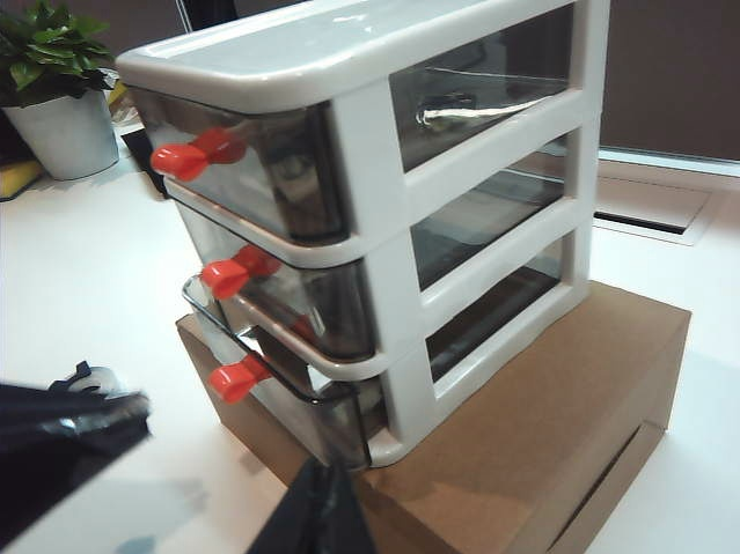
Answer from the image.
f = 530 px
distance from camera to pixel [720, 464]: 28.7 cm.
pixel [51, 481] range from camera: 19.4 cm.
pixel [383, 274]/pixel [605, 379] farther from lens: Pixel [605, 379].
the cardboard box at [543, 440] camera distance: 21.4 cm.
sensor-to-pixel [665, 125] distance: 55.3 cm.
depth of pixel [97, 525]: 32.4 cm.
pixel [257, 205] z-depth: 17.0 cm.
